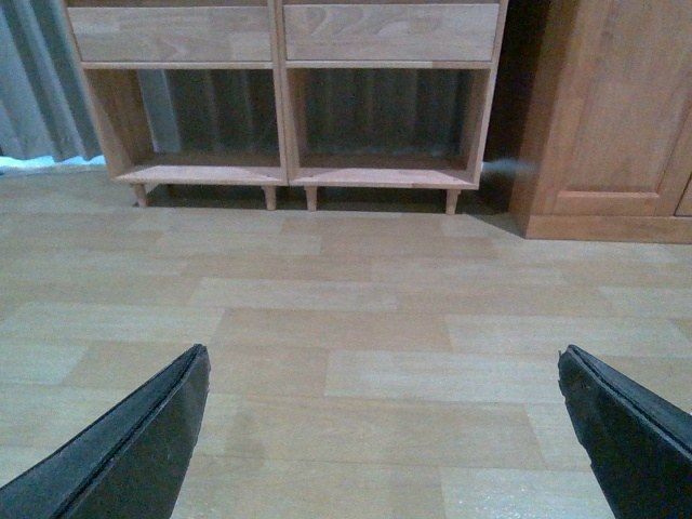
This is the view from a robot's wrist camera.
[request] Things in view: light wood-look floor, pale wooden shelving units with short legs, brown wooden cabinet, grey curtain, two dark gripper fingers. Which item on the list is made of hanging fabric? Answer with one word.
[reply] Curtain
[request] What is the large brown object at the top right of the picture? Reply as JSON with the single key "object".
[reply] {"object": "wooden cabinet"}
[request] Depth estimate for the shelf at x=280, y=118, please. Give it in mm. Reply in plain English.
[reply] Approximately 1260 mm.
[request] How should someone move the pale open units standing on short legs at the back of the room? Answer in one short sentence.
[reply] Lift them with a helper rather than dragging them, so the legs and floor aren't damaged.
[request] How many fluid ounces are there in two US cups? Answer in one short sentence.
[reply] Two US cups hold 16 US fluid ounces.
